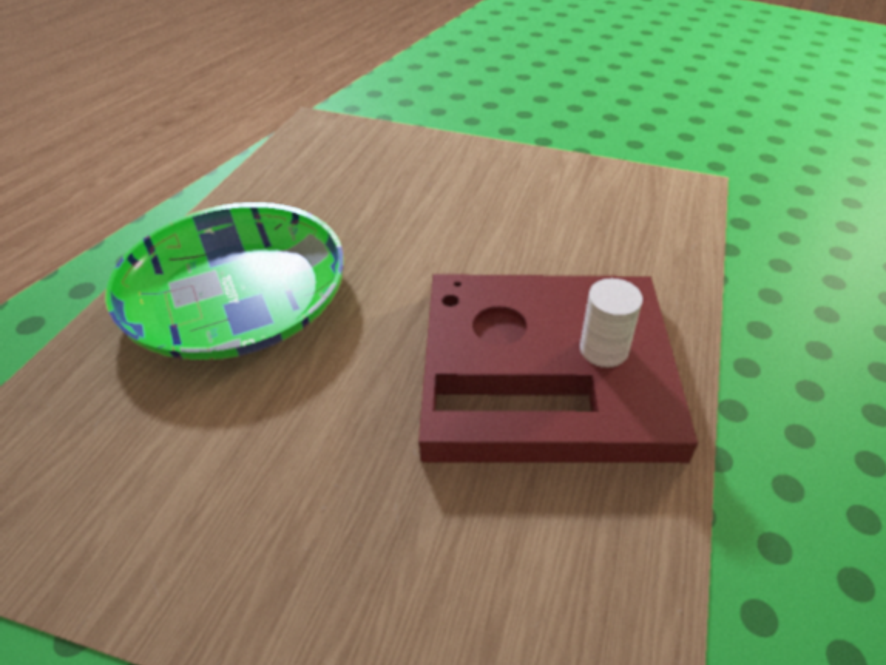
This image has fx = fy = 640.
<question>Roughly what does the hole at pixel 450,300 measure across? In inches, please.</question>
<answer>0.5 inches.</answer>
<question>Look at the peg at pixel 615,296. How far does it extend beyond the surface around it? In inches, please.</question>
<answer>1.7 inches.</answer>
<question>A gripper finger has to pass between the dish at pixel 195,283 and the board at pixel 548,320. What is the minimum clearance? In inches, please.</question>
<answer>2.4 inches.</answer>
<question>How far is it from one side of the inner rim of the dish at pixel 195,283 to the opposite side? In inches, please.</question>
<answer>5.6 inches.</answer>
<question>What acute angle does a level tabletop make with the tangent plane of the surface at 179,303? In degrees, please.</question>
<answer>0°.</answer>
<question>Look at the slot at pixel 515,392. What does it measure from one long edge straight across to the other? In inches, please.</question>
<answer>1.0 inches.</answer>
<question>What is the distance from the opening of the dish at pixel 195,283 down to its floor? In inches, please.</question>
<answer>0.8 inches.</answer>
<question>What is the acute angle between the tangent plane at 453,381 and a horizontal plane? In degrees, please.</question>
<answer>89°.</answer>
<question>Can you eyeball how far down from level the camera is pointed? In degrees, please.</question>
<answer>46°.</answer>
